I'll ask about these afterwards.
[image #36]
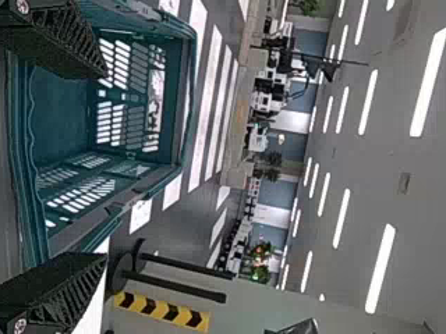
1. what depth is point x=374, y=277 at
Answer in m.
Its depth is about 4.04 m.
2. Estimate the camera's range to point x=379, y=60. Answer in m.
About 5.73 m.
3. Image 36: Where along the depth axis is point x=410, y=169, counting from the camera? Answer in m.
That's 3.66 m.
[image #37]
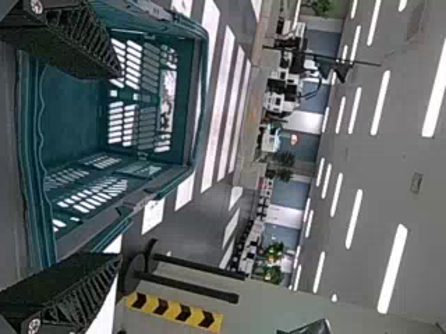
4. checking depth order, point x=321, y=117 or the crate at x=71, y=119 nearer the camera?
Pretty sure it's the crate at x=71, y=119.
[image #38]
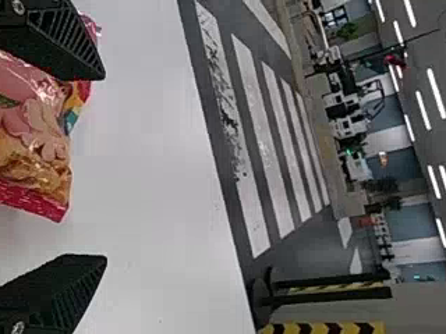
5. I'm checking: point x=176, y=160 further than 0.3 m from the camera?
yes
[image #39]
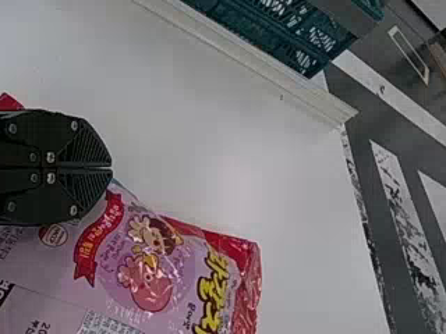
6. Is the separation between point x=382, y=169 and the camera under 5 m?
yes
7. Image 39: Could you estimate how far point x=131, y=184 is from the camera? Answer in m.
I'd estimate 0.26 m.
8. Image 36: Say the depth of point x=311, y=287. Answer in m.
7.72 m from the camera.
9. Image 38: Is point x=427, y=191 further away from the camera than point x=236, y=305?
yes
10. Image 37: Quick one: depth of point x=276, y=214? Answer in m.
It's about 13.98 m away.
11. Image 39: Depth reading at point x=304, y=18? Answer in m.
That's 0.42 m.
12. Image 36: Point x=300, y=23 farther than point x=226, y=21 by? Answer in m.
The gap is 8.76 m.
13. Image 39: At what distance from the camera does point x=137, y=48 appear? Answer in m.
The depth is 0.35 m.
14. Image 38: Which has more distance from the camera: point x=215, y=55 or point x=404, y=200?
Point x=404, y=200 is further away.
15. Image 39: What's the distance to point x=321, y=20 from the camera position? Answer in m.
The camera is 0.43 m from point x=321, y=20.
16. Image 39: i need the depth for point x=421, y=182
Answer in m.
About 2.86 m from the camera.
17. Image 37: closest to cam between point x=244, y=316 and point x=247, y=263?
Point x=244, y=316, I think.
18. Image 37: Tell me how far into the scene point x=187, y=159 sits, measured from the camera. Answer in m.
Roughly 0.45 m.
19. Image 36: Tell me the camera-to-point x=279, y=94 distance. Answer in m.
9.42 m, roughly.
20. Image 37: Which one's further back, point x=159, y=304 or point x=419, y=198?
Probably point x=419, y=198.
